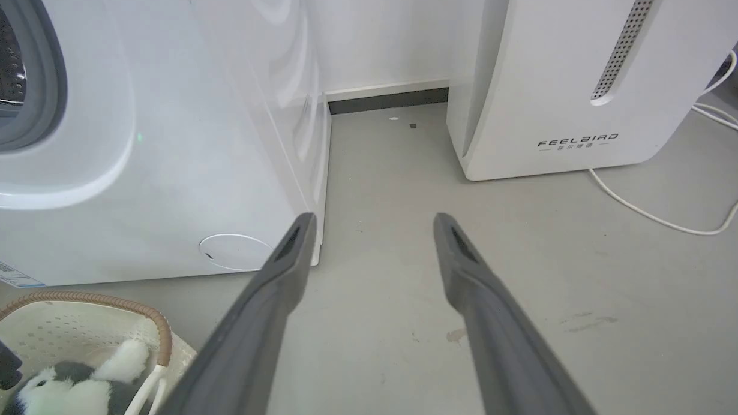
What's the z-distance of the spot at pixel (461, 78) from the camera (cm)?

55.0 cm

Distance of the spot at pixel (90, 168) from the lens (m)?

0.343 m

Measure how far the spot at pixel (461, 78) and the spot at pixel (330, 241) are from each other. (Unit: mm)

397 mm

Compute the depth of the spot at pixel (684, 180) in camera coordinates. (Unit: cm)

56.0 cm

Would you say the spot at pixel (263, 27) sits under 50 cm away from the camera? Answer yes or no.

yes

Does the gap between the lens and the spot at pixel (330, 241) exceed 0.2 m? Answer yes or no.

yes

